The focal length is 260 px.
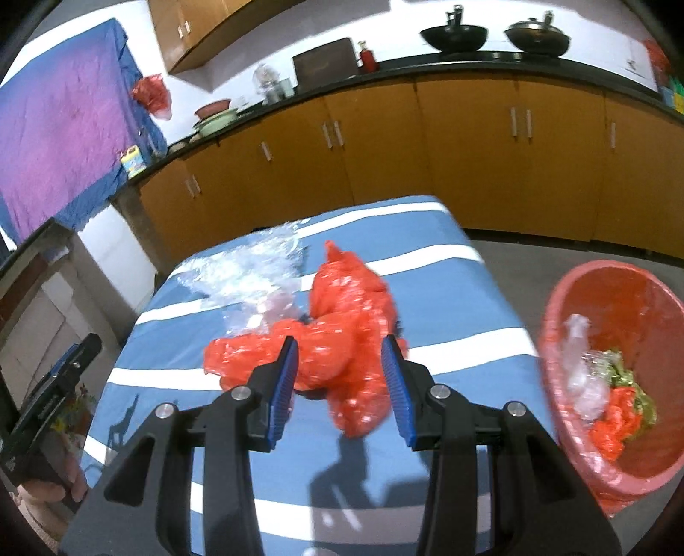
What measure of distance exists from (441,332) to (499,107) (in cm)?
89.5

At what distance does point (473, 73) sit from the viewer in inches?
23.54

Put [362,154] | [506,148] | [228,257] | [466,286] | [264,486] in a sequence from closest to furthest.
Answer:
[264,486], [466,286], [228,257], [506,148], [362,154]

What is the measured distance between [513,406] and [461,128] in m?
0.991

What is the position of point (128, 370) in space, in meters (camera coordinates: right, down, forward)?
(-0.322, 0.139, 0.284)

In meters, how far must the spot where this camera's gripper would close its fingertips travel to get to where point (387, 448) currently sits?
0.091

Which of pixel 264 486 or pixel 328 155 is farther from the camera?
pixel 328 155

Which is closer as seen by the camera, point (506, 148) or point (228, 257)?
point (228, 257)

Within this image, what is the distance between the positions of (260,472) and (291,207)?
1369 millimetres

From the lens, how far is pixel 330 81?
4.035 ft

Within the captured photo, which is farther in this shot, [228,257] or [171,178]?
[171,178]

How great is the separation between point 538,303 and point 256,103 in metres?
2.112

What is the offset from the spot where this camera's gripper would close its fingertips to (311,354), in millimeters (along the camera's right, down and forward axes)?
(-20, 11, 31)

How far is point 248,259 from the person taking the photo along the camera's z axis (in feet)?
1.050

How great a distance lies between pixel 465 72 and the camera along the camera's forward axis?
60.8 cm

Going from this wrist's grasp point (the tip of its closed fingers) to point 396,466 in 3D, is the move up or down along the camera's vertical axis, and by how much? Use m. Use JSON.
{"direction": "down", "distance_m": 0.090}

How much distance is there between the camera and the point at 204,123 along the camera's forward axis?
1.477 metres

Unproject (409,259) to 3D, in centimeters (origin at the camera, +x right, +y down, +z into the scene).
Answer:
(8.1, -2.3, 30.1)

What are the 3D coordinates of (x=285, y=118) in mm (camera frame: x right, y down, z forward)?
(-251, -737, 1029)

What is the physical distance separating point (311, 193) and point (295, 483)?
1273mm

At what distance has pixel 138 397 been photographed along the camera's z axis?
0.240 metres

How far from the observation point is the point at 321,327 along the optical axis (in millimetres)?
171

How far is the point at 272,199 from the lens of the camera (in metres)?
1.413

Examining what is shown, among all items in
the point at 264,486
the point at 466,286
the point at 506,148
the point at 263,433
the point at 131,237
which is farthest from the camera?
the point at 131,237

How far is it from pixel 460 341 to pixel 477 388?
47 millimetres

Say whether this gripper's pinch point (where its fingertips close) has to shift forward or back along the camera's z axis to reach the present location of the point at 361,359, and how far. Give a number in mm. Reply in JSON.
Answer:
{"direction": "forward", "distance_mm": 49}

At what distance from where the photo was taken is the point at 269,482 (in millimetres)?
148
